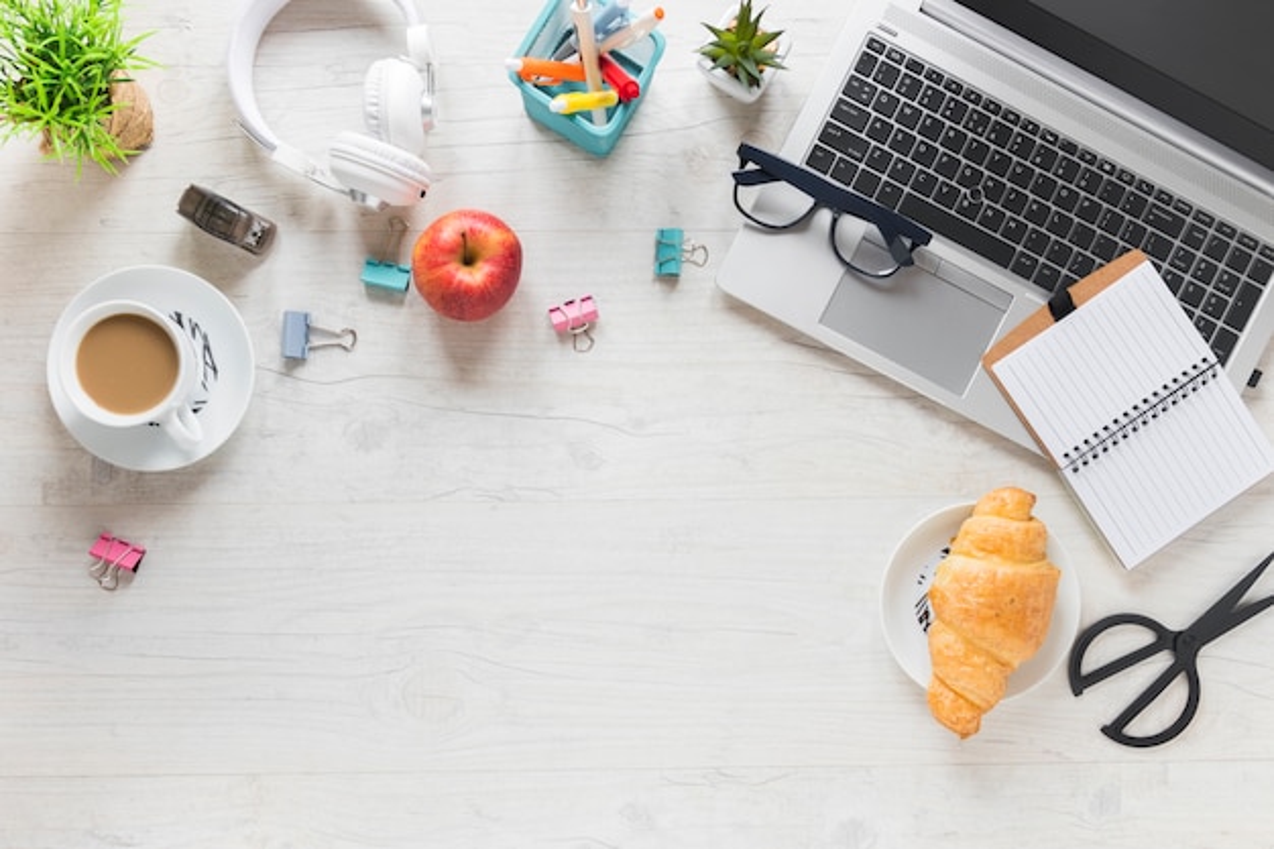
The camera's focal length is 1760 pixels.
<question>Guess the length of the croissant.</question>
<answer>approx. 0.164 meters</answer>
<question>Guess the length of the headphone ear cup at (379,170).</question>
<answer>approx. 0.070 meters</answer>
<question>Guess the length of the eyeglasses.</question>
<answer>approx. 0.131 meters</answer>
